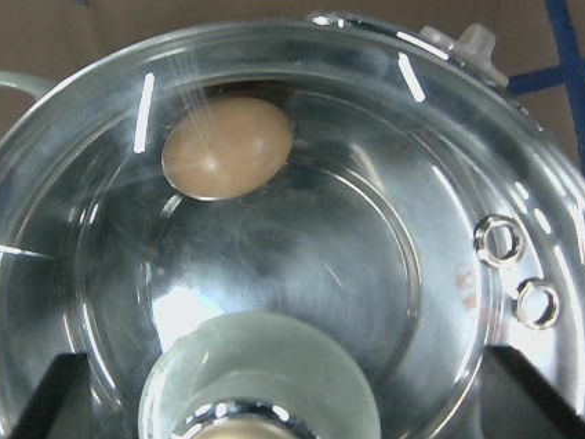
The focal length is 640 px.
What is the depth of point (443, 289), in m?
0.290
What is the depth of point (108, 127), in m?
0.242
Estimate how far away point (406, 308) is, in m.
0.303
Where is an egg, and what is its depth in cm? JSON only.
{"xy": [225, 151], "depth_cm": 27.0}
